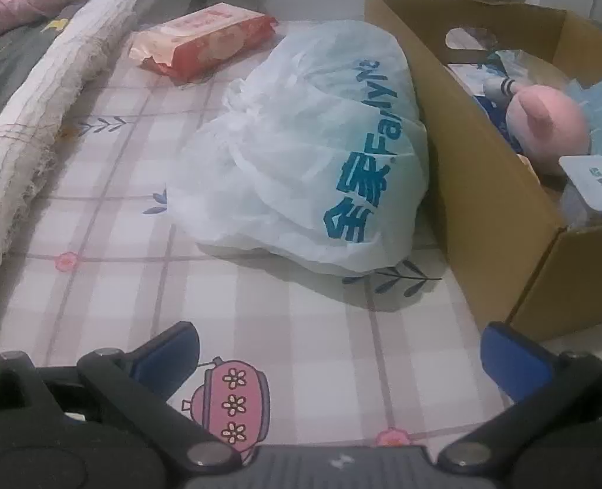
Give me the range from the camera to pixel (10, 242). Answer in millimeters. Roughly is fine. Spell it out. Three hundred thirteen millimetres.
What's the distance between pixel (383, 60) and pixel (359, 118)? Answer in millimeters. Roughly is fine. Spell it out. Seventy-three millimetres.
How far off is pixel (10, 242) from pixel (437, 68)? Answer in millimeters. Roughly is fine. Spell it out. Three hundred sixty-eight millimetres.
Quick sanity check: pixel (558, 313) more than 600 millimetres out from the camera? No.
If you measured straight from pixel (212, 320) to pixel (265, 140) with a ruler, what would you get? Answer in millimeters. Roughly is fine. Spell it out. One hundred twenty-four millimetres.
